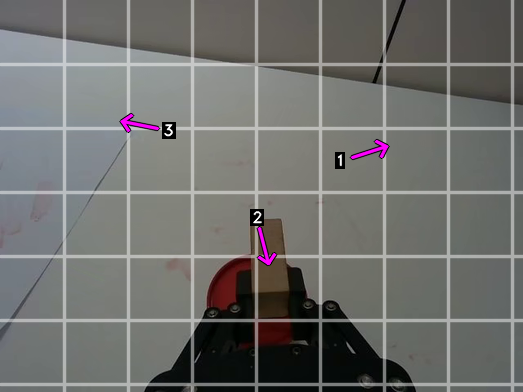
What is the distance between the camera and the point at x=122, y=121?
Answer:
~329 mm
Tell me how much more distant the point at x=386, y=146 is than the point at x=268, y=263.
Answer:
~179 mm
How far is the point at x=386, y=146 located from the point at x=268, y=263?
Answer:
~237 mm
